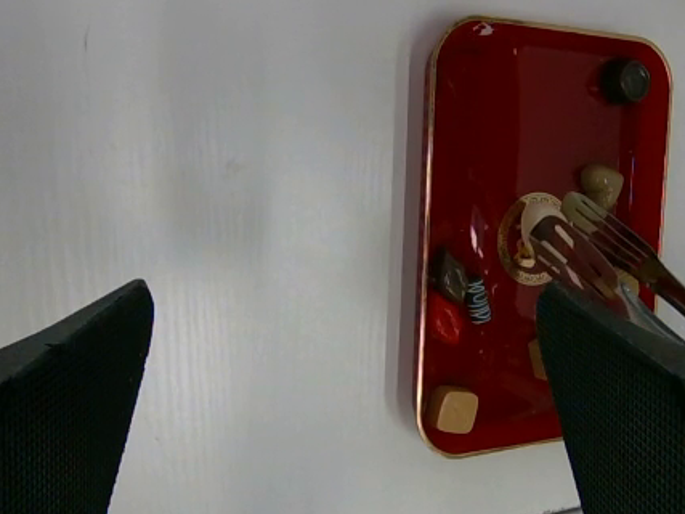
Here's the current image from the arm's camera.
- Tell me if the point at (175, 286) is nearer to the camera than 20 cm. Write 1 for yes and 0 for no.
- 0
- How far do you reckon the point at (552, 310) is from the point at (175, 286)?
- 20.6 cm
- Distance of the point at (0, 403) relative to the point at (302, 408)?
- 25.6 cm
